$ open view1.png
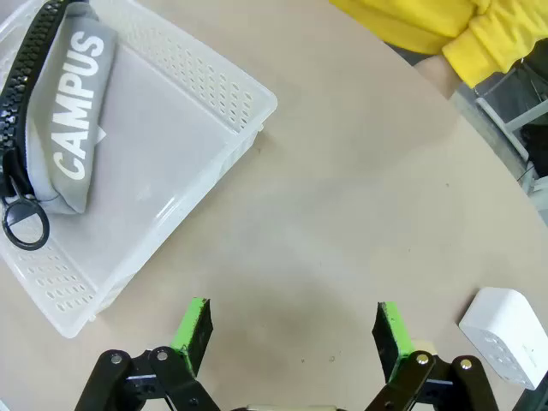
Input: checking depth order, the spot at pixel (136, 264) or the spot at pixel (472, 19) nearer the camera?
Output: the spot at pixel (136, 264)
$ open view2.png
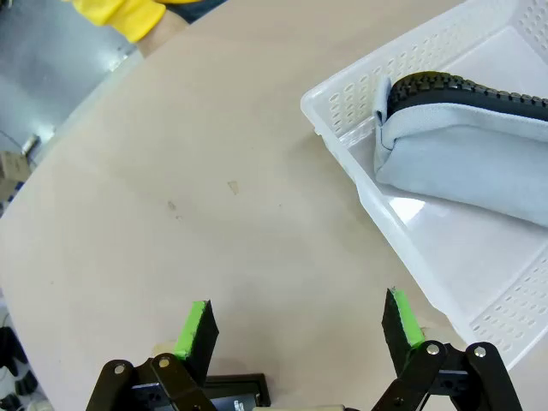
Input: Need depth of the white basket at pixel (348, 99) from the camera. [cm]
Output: 19.8 centimetres
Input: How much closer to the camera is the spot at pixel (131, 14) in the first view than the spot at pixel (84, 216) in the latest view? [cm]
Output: 7.6 centimetres
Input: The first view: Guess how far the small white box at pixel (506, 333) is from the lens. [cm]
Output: 20.6 centimetres
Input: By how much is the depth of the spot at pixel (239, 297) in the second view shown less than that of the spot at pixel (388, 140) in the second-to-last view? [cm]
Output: 4.5 centimetres
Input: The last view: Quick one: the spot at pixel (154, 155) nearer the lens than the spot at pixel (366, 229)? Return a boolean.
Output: false
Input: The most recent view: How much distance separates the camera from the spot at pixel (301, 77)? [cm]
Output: 26.3 centimetres
